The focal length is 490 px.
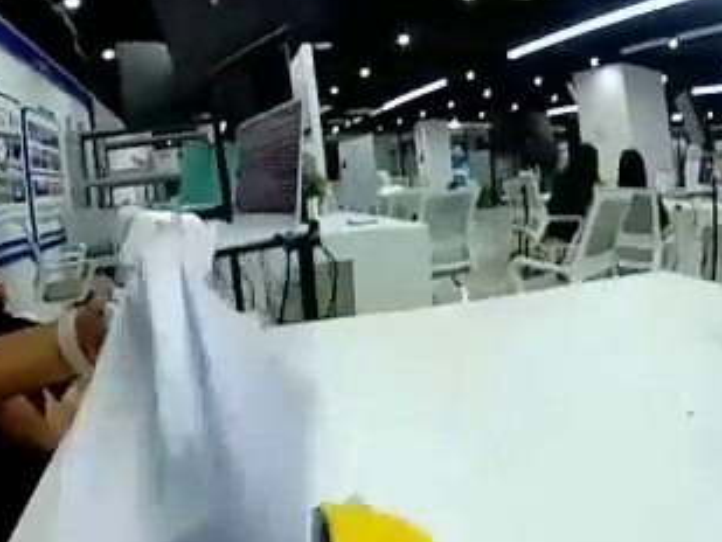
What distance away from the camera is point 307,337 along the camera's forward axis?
2.378ft

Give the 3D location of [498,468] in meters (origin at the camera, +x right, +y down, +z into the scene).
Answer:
(0.117, 0.154, 0.363)

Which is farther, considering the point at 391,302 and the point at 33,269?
the point at 33,269

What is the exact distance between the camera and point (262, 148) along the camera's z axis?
101.6 centimetres

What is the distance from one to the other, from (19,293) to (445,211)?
2.762 meters

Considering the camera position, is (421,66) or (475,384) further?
(421,66)

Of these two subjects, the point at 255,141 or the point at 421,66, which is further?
the point at 421,66

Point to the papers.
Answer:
[176,515]

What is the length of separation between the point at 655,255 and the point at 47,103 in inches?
190.40

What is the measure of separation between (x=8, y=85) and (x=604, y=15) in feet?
16.729

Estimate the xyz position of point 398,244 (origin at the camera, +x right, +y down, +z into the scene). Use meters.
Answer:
(0.172, -0.121, 2.239)

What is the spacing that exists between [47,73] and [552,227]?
4478 mm

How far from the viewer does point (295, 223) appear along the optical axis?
0.881 meters

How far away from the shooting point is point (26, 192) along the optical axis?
2931 mm

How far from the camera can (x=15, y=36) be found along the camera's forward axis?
2.678 metres

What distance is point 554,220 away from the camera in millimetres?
3399

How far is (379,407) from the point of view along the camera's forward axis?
48.5 centimetres

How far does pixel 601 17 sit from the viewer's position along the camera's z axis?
386.2 centimetres
